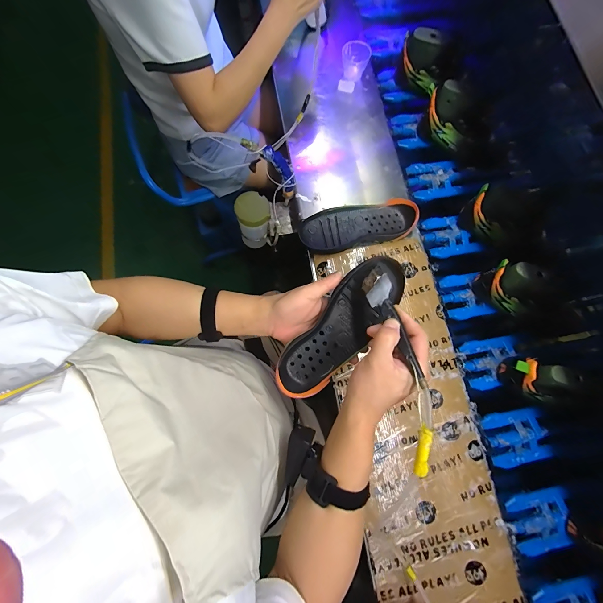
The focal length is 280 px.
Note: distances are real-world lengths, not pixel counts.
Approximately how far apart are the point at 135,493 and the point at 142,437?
1.49 inches

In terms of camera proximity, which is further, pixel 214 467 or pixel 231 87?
pixel 231 87

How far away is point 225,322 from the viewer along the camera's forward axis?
0.41m

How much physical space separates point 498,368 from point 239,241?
1.01 metres

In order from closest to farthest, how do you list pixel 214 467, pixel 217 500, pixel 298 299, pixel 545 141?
1. pixel 217 500
2. pixel 214 467
3. pixel 298 299
4. pixel 545 141

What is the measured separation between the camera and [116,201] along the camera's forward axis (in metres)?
1.38

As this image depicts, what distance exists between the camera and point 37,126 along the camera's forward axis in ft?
3.87

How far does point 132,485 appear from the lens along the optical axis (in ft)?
0.63

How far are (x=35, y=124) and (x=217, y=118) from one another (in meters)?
1.23

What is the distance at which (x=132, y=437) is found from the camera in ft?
0.69

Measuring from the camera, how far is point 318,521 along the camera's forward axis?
335mm

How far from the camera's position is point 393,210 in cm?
55.3

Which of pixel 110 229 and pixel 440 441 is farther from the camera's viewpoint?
pixel 110 229

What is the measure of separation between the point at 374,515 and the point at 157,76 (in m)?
0.91

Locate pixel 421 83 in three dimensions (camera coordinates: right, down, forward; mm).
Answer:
(270, -492, 627)

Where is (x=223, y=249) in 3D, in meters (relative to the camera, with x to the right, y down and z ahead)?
(-0.338, -0.227, 1.205)

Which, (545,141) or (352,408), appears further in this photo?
(545,141)

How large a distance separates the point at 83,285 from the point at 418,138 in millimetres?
709

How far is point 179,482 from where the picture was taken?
210mm

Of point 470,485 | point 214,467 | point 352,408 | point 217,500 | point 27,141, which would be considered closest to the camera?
point 217,500

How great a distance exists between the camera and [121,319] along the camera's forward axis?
37.4 cm

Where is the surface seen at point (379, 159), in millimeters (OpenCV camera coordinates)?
(169, -307, 602)

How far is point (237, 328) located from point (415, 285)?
1.146 ft
